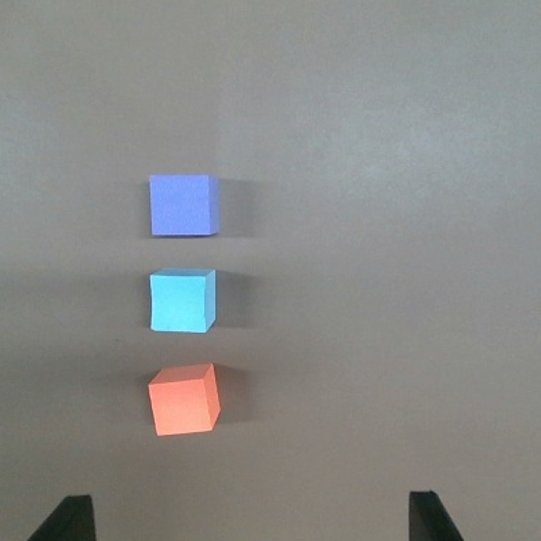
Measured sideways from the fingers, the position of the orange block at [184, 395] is 98 millimeters left.
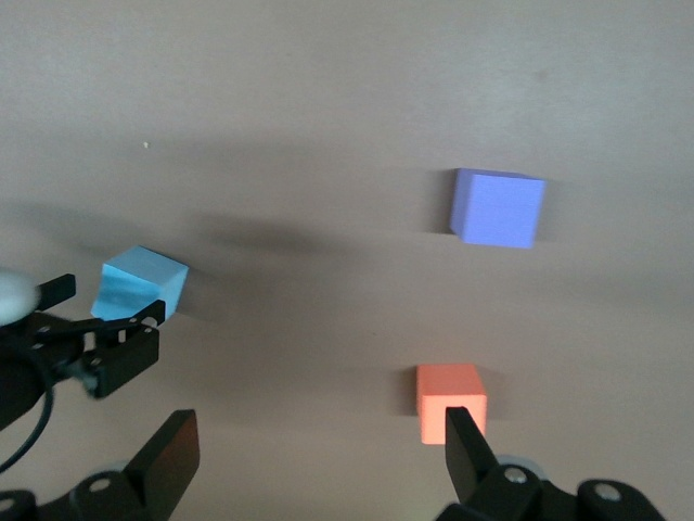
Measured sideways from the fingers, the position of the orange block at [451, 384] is 120 millimeters right.
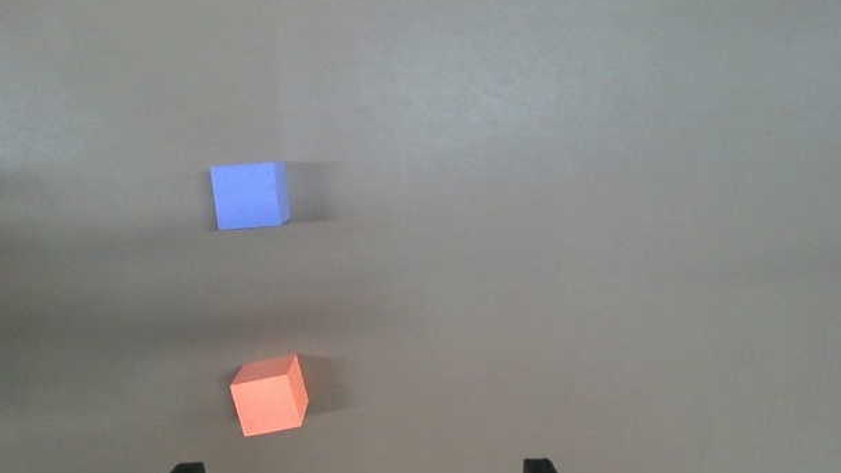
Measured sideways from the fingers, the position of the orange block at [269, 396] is 122 millimeters left.
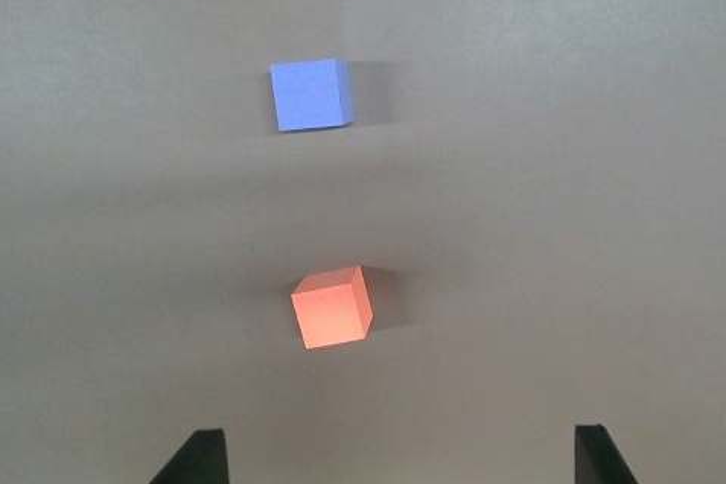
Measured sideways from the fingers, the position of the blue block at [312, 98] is 101 millimeters left.
